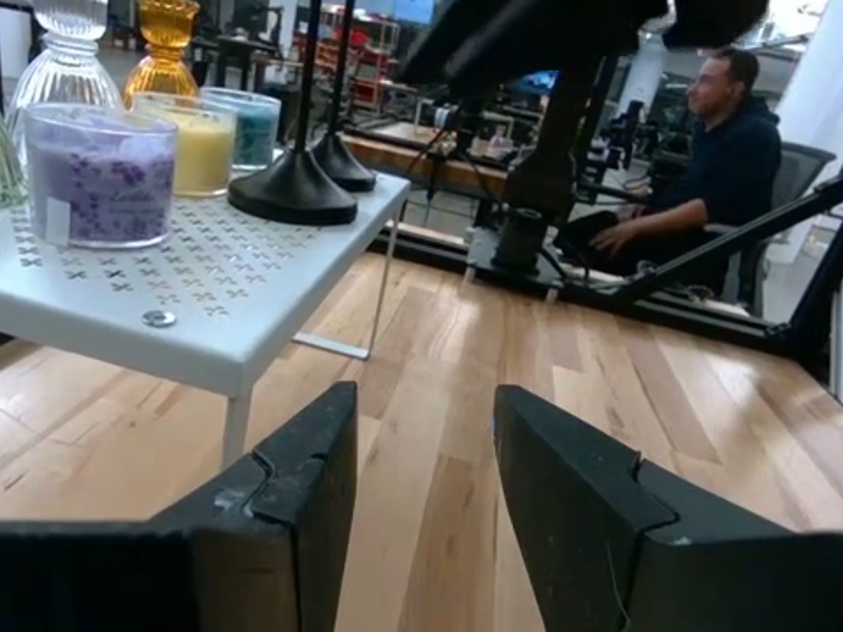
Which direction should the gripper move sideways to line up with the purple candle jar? left
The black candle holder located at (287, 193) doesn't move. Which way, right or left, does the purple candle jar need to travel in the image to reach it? right
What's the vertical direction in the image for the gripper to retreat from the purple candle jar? down
